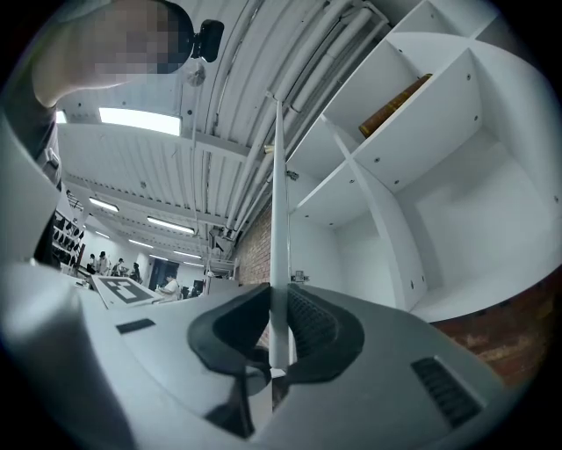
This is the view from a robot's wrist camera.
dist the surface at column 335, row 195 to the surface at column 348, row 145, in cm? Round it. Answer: 15 cm
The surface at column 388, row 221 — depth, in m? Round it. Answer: 0.19 m
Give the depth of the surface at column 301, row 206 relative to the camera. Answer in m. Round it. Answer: 0.43 m
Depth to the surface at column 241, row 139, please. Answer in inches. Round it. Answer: 57 in
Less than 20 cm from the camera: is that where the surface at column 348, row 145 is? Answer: no
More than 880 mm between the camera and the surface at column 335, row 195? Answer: no
